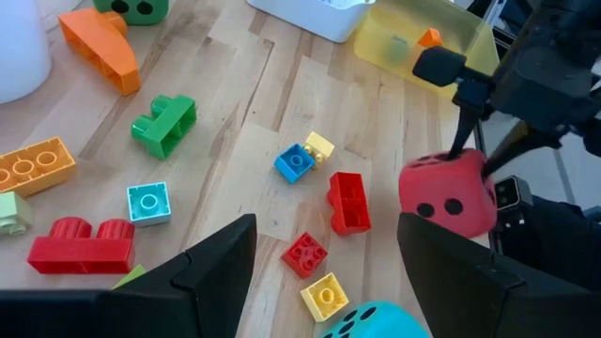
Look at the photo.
- If I wanted my jaws lined up with the small blocks located at [349, 205], how far would I slide sideways in mm?
- right by 39 millimetres
- What's the approach distance from the fingertips to the small blocks located at [349, 205] in mm?
- 195 millimetres
